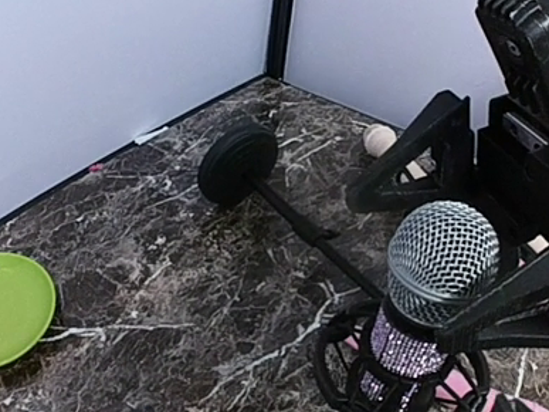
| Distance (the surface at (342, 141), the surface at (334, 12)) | 28.1 centimetres |
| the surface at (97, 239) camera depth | 54.6 centimetres |
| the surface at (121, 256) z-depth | 53.0 centimetres |
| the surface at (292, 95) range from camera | 86.6 centimetres |
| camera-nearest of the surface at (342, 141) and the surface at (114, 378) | The surface at (114, 378) |
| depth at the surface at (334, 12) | 86.1 centimetres |
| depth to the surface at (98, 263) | 51.9 centimetres |
